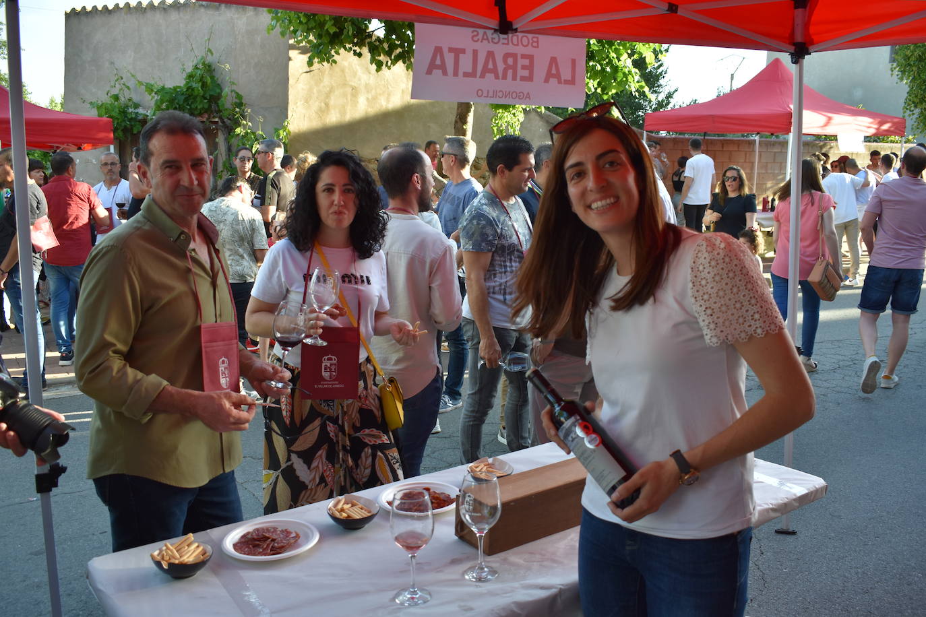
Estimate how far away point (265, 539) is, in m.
2.055
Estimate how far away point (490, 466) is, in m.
2.529
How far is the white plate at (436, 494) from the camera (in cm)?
237.1
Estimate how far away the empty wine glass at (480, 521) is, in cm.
179.8
